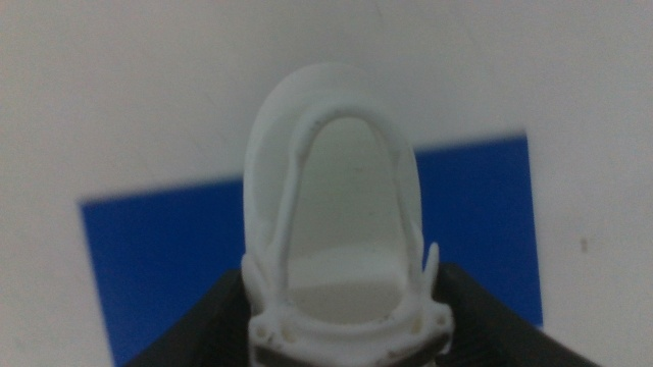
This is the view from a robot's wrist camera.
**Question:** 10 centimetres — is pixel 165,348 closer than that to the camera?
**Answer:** yes

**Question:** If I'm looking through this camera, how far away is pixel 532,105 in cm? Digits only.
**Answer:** 19.5

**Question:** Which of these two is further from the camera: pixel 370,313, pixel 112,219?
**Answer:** pixel 112,219

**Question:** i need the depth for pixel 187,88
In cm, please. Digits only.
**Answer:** 19.1

